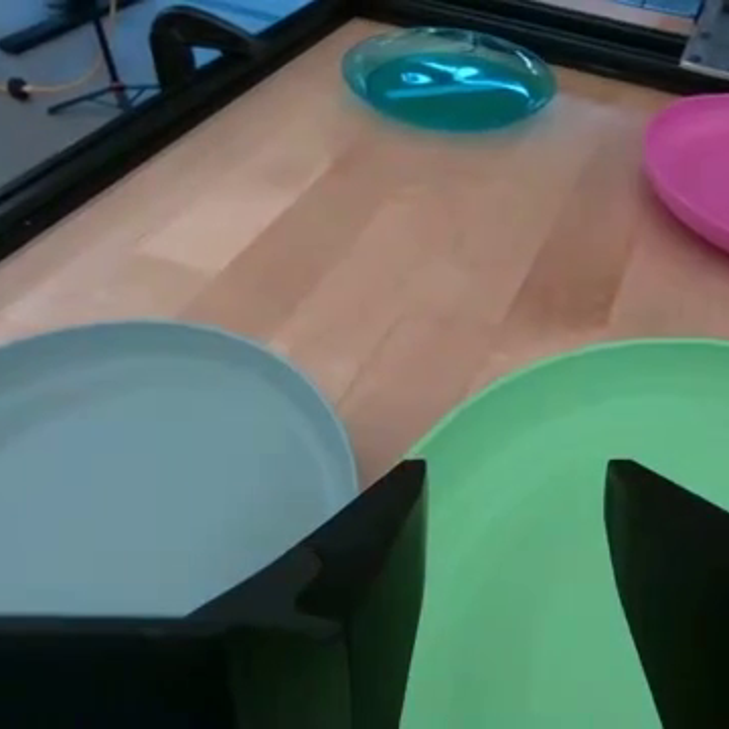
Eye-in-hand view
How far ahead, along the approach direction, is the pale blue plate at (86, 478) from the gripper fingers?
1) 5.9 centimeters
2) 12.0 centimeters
2
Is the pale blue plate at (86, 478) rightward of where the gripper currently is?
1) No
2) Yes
1
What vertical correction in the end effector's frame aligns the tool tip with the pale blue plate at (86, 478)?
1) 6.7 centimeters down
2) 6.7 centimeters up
1
